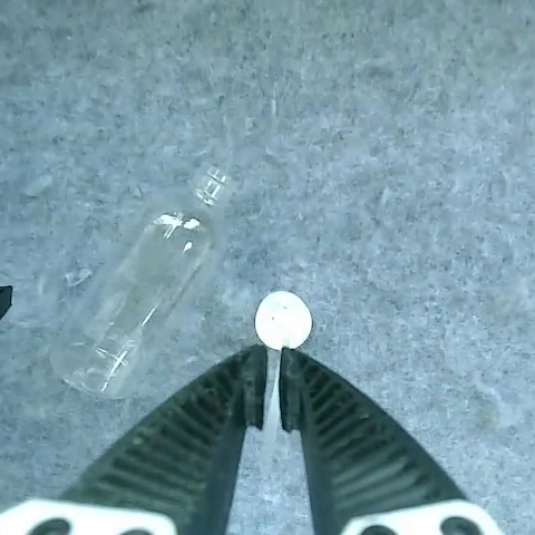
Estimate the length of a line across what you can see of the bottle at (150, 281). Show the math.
Real size: about 13.0 cm
Edges: (80, 389), (222, 172)
Apparent size = sqrt((222 - 80)^2 + (389 - 172)^2) = 259 px
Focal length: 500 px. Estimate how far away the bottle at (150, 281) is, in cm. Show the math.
Distance = focal length * real size / apparent size = 500 * 13.0 / 259 = 25.1 cm
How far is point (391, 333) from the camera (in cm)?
24.7
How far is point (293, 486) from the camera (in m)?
0.258
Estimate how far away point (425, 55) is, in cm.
23.1
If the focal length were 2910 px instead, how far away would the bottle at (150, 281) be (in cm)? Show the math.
Distance = focal length * real size / apparent size = 2910 * 13.0 / 259 = 146.1 cm
